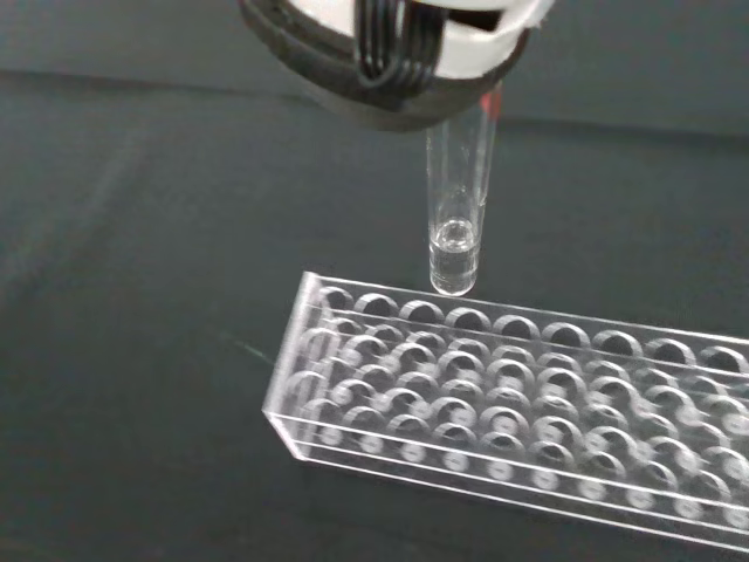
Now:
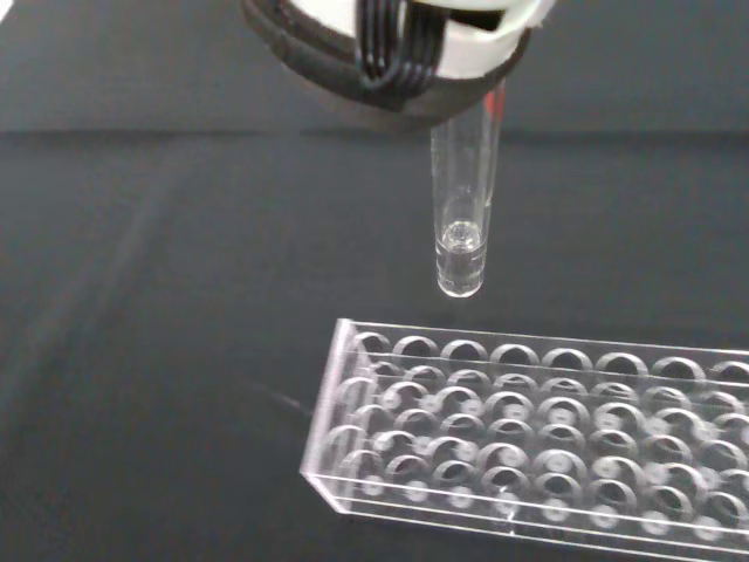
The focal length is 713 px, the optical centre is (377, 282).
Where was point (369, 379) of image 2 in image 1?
[334, 332]
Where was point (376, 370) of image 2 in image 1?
[340, 324]
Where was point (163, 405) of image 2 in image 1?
[127, 346]
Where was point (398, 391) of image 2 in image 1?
[356, 348]
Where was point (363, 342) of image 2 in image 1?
[327, 296]
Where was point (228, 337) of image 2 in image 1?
[196, 286]
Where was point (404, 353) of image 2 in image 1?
[364, 313]
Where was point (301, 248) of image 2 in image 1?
[274, 208]
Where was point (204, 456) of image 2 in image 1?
[164, 395]
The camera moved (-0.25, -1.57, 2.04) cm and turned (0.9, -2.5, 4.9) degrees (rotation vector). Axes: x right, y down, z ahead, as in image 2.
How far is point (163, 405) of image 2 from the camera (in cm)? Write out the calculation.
In image 1: (127, 346)
Lens distortion: small
With the camera's turn undone = (127, 346) rotated by (-0.9, 2.5, -4.9) degrees = (168, 376)
Disparity in y = 376 - 405 = -29 px
Pixels from centre = 376 - 282 = 94 px
Depth = (focal length × move down - pixels from centre × move ahead) / disparity = (713 × (-1.57) - 94 × 2.04) / (-29) = (-1119.41 - 191.76) / (-29) = -1311.17 / (-29) = 45.2 cm
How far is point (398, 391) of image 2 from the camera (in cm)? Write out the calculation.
In image 1: (356, 348)
Lens distortion: small
With the camera's turn undone = (356, 348) rotated by (-0.9, 2.5, -4.9) degrees = (393, 360)
Disparity in y = 360 - 391 = -31 px
Pixels from centre = 360 - 282 = 78 px
Depth = (focal length × move down - pixels from centre × move ahead) / disparity = (713 × (-1.57) - 78 × 2.04) / (-31) = (-1119.41 - 159.12) / (-31) = -1278.53 / (-31) = 41.2 cm
